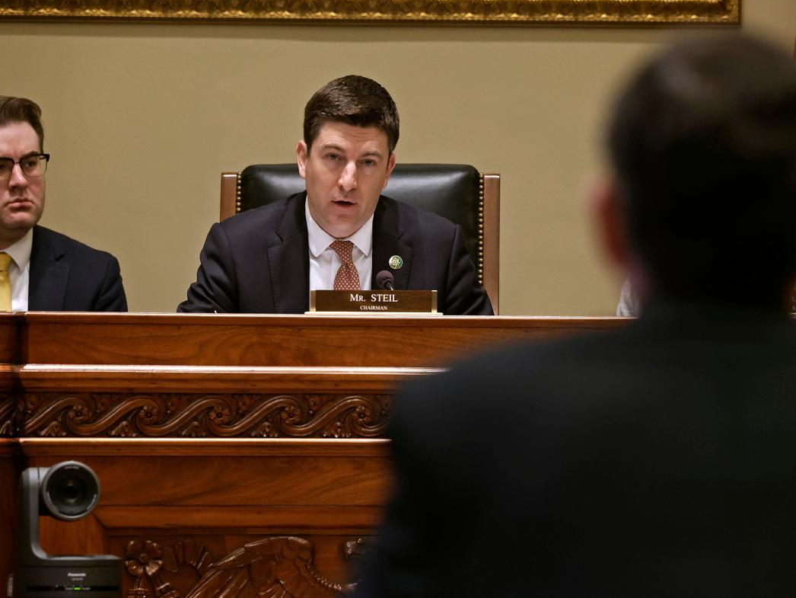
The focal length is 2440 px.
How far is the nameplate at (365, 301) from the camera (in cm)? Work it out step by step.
Endpoints: (309, 301), (437, 301)
True size ≈ 25.3 cm
Size in the image = 437 − 309 = 128 px
Distance = focal length × true size / size in the image = 2440 × 25.3 / 128 = 482.3 cm
